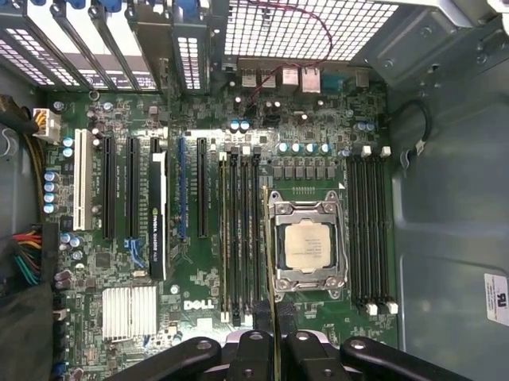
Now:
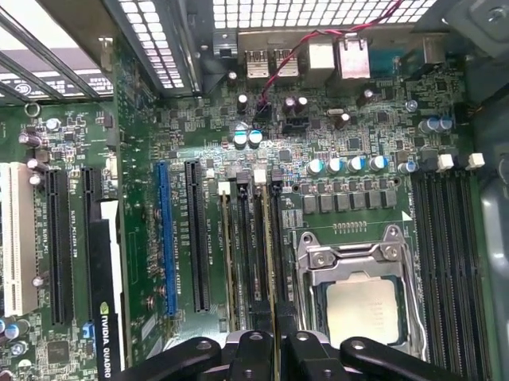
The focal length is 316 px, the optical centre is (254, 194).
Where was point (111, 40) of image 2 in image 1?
[167, 59]
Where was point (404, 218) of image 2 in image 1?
[340, 187]
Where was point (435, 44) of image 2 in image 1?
[363, 74]
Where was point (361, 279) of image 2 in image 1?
[308, 224]
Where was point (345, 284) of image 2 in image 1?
[298, 226]
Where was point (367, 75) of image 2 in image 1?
[318, 91]
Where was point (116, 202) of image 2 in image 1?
[165, 152]
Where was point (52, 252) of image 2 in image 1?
[105, 190]
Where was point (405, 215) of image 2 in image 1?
[340, 185]
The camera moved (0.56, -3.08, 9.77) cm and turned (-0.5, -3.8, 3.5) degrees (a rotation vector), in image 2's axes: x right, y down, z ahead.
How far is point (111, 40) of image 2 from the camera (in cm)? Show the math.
Match in image 1: (167, 59)
Lens distortion: small
With the camera's turn undone = (167, 59) rotated by (0.5, 3.8, -3.5) degrees = (181, 63)
Shift in x = 181 − 111 = 70 px
Pixels from centre = 181 − 254 = -73 px
Depth = (focal length × move right − pixels from centre × move ahead) / shift = (316 × 0.56 − (-73) × 9.77) / 70 = (176.96 − (-713.21)) / 70 = 890.17 / 70 = 12.7 cm
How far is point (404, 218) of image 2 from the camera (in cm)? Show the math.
Match in image 1: (340, 187)
Lens distortion: small
With the camera's turn undone = (340, 187) rotated by (0.5, 3.8, -3.5) degrees = (362, 178)
Shift in x = 362 − 404 = -42 px
Pixels from centre = 362 − 254 = 108 px
Depth = (focal length × move right − pixels from centre × move ahead) / shift = (316 × 0.56 − 108 × 9.77) / (-42) = (176.96 − 1055.16) / (-42) = -878.2 / (-42) = 20.9 cm
